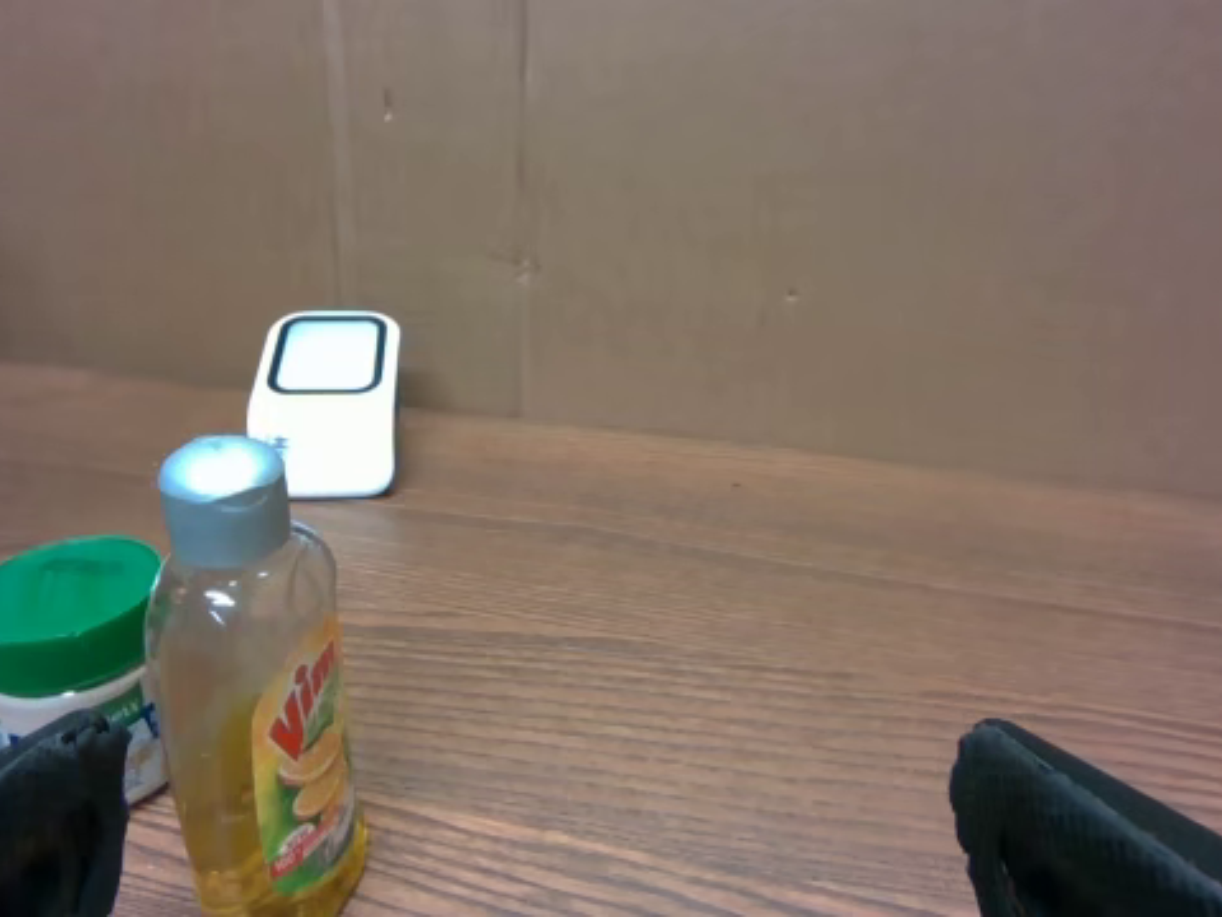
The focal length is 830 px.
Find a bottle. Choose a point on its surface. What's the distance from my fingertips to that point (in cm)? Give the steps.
Where the fingertips would meet: pixel (558, 759), depth ≈ 9.5 cm
Bottle: pixel (243, 638), depth ≈ 21.5 cm
Forward = object depth - fingertip depth = 21.5 - 9.5 = 12.0 cm
Right of the fingertips ≈ -8.3 cm
Down from the fingertips ≈ 1.3 cm
Total distance = √(forward² + right² + down²) = √(12.0² + (-8.3)² + 1.3²) = 14.6 cm
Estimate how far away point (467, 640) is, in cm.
40.4
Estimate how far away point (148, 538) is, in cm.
47.7
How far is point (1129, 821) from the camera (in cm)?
6.9
